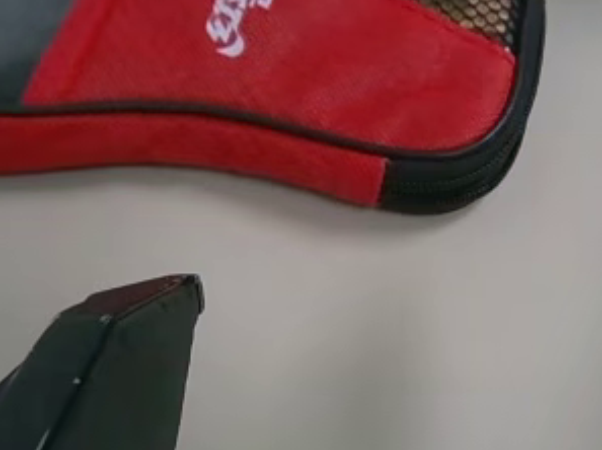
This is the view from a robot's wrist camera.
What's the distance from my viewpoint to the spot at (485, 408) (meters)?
0.196 m.
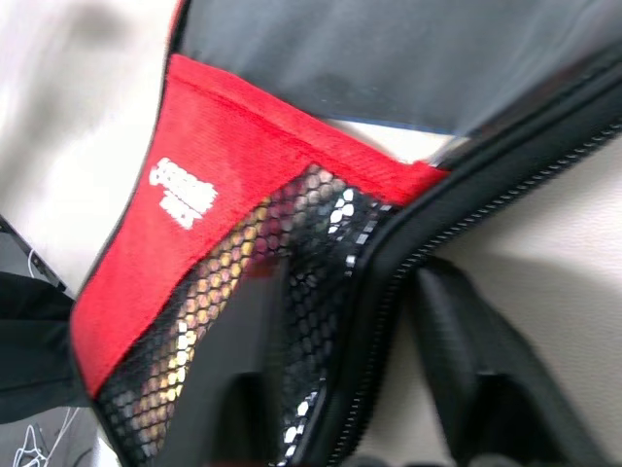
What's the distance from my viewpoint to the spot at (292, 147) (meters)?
0.102 m.
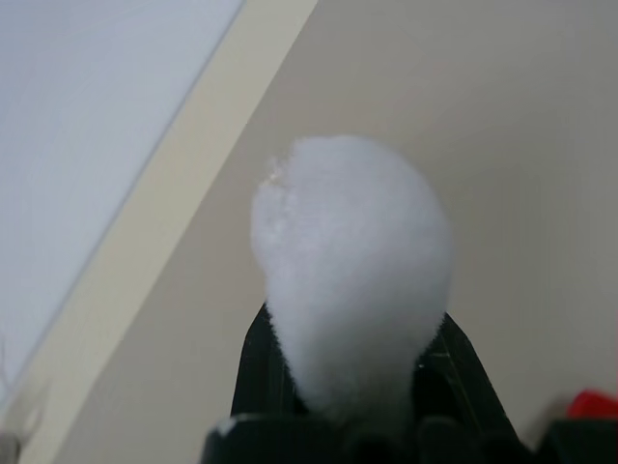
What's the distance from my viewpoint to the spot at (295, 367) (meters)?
0.061 m.
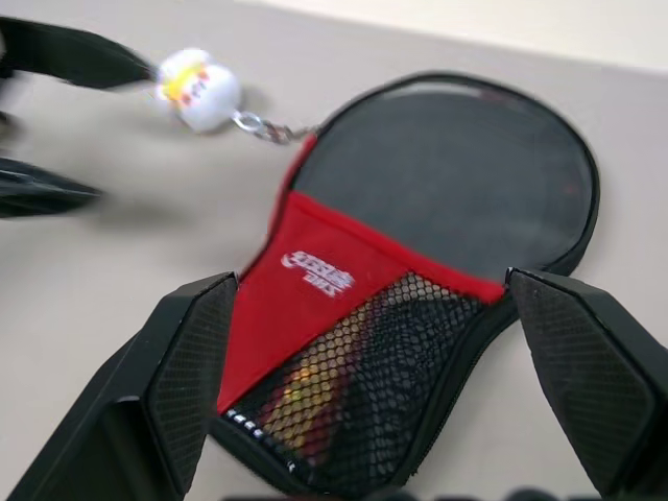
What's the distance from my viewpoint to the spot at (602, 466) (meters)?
0.069 m.
